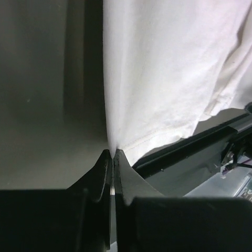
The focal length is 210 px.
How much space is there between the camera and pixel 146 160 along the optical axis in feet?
0.861

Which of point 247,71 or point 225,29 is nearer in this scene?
point 225,29

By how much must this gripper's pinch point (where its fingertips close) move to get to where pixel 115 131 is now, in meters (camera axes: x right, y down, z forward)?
(0.003, -0.016, 0.003)

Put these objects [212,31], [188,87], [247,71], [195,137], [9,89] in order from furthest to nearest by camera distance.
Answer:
1. [195,137]
2. [247,71]
3. [188,87]
4. [212,31]
5. [9,89]

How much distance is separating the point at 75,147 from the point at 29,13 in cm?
9.2

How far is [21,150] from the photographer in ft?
0.398

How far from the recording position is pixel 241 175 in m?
0.689

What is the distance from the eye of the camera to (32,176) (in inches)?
5.46

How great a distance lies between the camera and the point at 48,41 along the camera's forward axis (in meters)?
0.097

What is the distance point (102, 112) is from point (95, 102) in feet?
0.039

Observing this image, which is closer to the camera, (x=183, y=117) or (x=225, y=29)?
(x=225, y=29)

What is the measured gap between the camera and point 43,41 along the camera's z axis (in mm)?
96

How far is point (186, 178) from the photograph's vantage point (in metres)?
0.357

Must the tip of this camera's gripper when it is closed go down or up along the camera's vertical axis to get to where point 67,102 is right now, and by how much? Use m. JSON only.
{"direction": "up", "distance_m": 0.034}

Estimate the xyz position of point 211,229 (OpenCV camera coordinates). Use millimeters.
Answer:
(12, 15, 30)

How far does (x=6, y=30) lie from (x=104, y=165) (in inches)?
3.05

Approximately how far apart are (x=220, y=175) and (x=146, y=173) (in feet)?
1.013

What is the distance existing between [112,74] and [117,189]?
76 mm

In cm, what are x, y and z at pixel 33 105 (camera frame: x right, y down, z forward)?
(-5.2, -1.2, 11.0)

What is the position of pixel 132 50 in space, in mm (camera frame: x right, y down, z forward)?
(4, -49, 132)

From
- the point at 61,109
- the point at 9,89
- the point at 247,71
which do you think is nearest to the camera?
the point at 9,89

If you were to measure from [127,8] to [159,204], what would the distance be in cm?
11.3

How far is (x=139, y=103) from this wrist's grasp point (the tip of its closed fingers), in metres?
0.044

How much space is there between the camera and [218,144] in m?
0.363

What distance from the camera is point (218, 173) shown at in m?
0.465

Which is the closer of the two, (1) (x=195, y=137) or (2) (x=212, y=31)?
(2) (x=212, y=31)

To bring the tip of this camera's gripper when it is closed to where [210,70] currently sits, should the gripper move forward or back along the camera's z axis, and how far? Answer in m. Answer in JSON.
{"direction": "forward", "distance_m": 0.053}
